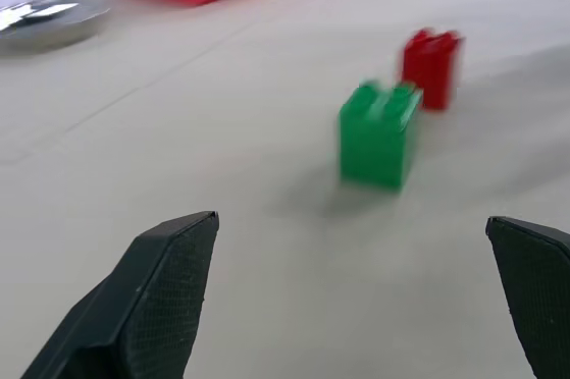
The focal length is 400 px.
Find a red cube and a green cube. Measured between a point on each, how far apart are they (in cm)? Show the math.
Red cube: at (430, 65), depth ≈ 25.9 cm
Green cube: at (377, 138), depth ≈ 19.5 cm
Difference in the image plane ≈ 7.1 cm
Depth difference = 25.9 − 19.5 = 6.4 cm
Straight-line distance = √(difference in the image plane² + depth difference²) = √(7.1² + 6.4²) = 9.6 cm
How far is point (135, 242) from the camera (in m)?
0.075
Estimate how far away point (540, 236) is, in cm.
8.1
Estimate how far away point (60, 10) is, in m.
0.451
